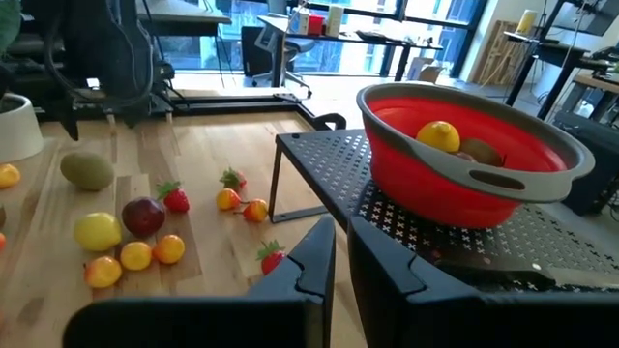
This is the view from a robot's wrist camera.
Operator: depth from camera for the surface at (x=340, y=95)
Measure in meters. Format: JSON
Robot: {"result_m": 3.425}
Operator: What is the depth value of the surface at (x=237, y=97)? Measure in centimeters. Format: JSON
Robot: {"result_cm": 81.1}
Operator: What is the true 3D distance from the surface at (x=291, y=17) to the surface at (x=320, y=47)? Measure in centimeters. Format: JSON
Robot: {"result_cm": 140.2}
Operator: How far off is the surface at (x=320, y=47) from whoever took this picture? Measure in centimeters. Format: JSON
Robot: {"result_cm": 373.3}
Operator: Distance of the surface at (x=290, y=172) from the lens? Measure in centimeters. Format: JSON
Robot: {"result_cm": 56.9}
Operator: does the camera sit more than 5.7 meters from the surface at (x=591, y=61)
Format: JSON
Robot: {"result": false}
